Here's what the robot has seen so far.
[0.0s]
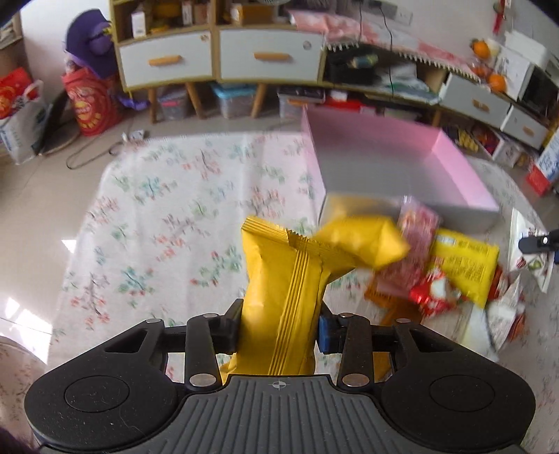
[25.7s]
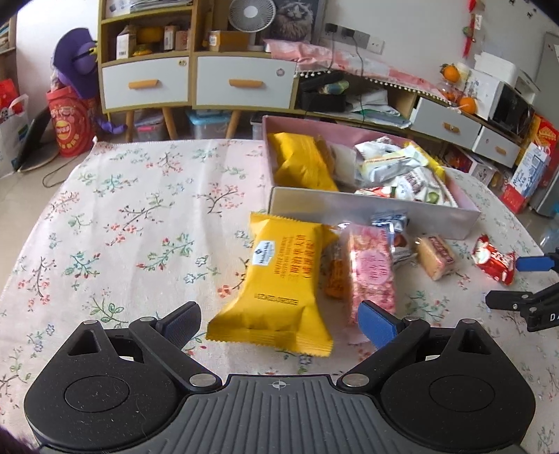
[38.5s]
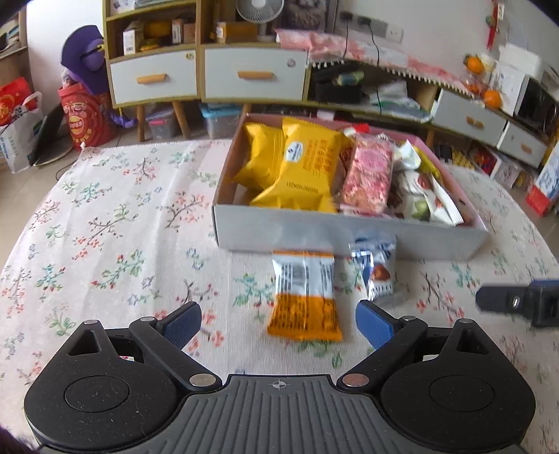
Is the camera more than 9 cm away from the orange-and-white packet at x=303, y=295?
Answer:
yes
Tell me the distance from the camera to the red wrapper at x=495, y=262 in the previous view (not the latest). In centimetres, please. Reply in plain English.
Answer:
21.7 cm.
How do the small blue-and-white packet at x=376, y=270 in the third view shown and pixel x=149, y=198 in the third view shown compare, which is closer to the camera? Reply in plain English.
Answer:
The small blue-and-white packet at x=376, y=270 in the third view shown is nearer.
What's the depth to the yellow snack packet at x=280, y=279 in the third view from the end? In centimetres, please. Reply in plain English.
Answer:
About 11.5 cm.
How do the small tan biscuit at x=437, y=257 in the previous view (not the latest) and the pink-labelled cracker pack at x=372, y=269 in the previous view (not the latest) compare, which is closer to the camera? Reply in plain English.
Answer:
the pink-labelled cracker pack
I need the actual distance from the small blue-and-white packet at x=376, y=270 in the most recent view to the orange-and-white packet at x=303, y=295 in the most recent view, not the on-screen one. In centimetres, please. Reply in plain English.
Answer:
Best guess: 5.6 cm.
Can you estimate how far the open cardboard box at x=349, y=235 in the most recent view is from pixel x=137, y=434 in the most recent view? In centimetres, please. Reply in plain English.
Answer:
approx 18.3 cm
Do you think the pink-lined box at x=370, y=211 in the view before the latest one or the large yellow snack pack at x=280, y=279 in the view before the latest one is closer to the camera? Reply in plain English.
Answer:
That's the large yellow snack pack.
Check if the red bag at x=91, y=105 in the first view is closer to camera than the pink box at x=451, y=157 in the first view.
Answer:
no
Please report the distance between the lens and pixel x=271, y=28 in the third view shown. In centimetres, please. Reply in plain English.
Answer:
Close to 80.7 cm.
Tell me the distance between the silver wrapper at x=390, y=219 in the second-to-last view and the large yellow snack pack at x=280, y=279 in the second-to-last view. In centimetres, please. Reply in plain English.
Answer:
My estimate is 13.2 cm.
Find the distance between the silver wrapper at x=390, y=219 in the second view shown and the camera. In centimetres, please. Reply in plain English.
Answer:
The camera is 22.5 cm from the silver wrapper at x=390, y=219 in the second view shown.
